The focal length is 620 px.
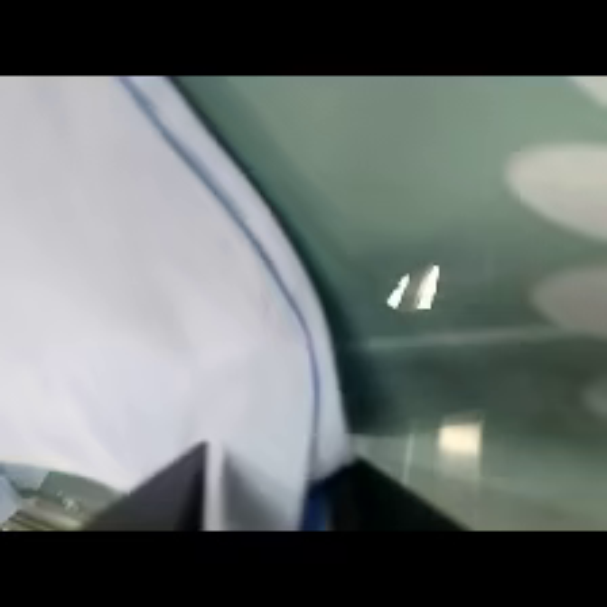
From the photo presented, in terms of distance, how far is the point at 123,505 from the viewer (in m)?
0.14

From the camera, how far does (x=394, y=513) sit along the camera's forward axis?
0.460 feet

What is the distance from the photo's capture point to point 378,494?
151mm

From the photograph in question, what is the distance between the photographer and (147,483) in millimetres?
152
